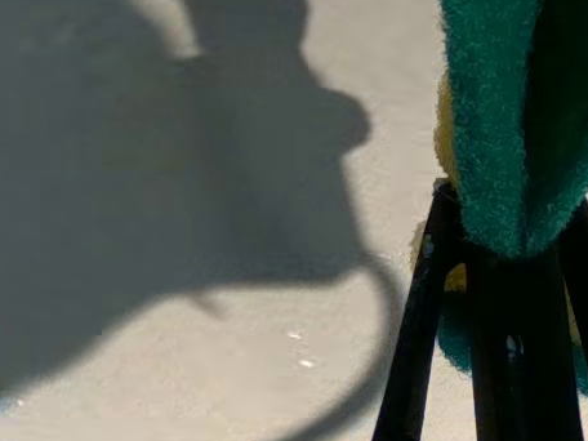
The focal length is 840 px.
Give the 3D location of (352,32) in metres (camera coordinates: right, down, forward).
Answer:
(0.016, -0.050, 0.225)

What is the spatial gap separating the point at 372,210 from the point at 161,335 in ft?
0.234

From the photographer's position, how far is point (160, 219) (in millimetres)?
244

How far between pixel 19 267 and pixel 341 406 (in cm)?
10.0

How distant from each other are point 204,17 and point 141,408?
11.5cm

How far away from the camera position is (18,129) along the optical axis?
0.794ft

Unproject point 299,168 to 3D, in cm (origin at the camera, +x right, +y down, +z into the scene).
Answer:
(0.3, -1.4, 23.6)

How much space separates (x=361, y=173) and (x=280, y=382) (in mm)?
67

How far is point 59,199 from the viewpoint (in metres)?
0.245

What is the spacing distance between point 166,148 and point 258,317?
54mm

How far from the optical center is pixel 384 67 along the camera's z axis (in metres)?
0.226

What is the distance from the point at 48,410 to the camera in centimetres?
26.0

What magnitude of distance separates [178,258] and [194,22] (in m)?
0.065

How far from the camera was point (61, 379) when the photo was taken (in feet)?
0.846

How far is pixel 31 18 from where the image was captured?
23.5 cm

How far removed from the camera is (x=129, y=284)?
0.817ft

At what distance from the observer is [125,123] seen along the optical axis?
23.8 cm

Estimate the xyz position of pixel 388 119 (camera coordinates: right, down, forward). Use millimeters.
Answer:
(27, -28, 230)
